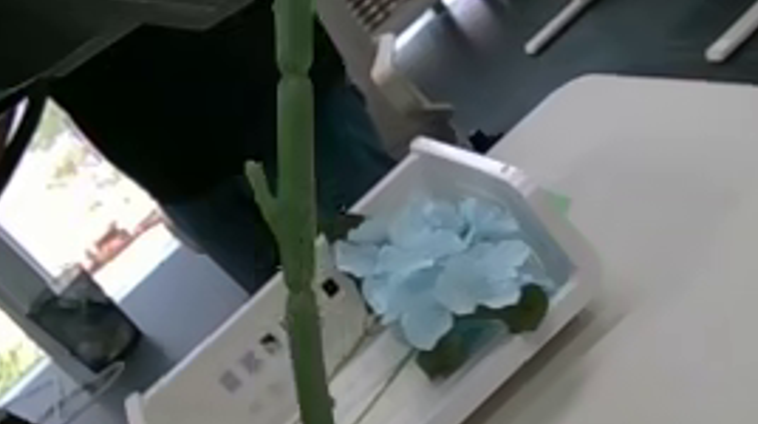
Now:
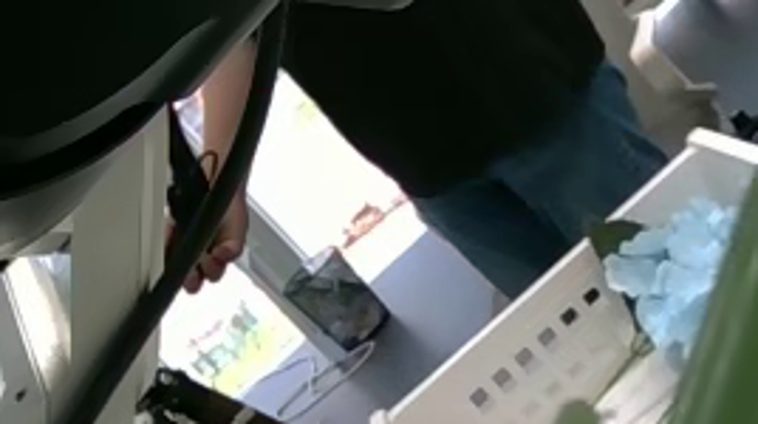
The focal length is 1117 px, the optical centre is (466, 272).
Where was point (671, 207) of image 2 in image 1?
[394, 203]
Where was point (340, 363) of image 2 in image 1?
[88, 385]
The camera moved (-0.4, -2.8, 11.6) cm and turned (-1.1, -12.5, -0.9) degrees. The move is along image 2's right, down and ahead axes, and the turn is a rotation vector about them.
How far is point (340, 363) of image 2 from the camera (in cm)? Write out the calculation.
In image 1: (88, 385)
Lens distortion: small
With the camera's turn undone = (88, 385) rotated by (1.1, 12.5, 0.9) degrees = (344, 355)
Disparity in y = 355 - 363 = -8 px, too small to triangulate
Depth by eye ~ 439.5 cm
